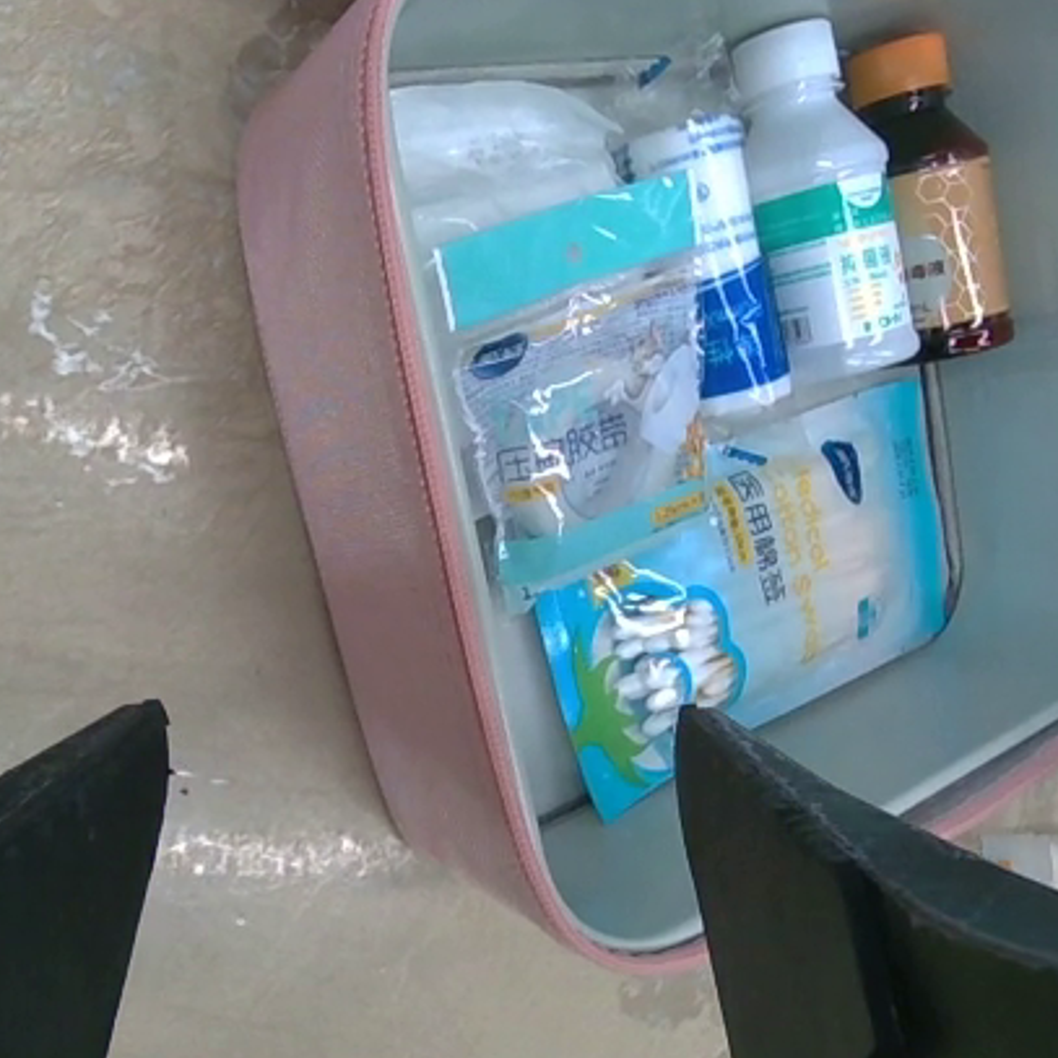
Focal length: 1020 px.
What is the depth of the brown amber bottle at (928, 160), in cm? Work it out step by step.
Actual size ≈ 9.9 cm
Edges: (894, 40), (982, 350)
Apparent size = √((982 - 894)² + (350 - 40)²) = 322 px
Depth = focal length · actual size / apparent size = 1020 · 9.9 / 322 = 31.4 cm
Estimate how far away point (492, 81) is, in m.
0.25
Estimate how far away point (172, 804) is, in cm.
24.9
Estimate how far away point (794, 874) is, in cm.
9.7
